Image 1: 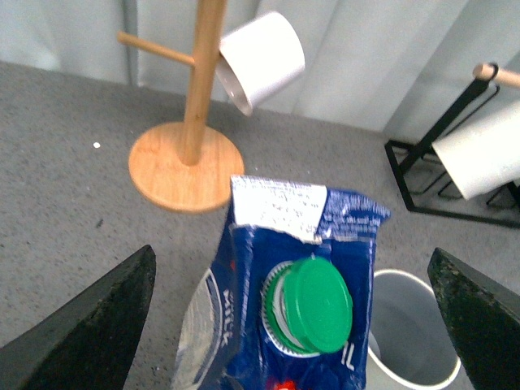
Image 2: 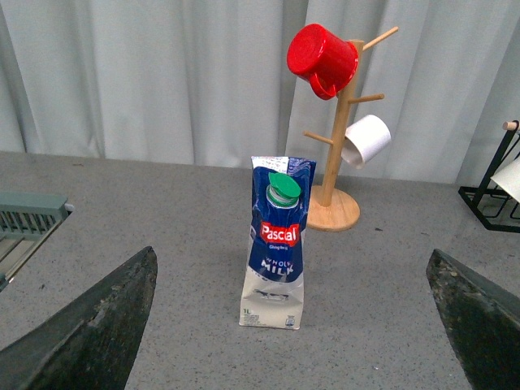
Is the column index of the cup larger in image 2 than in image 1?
Yes
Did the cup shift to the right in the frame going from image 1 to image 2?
Yes
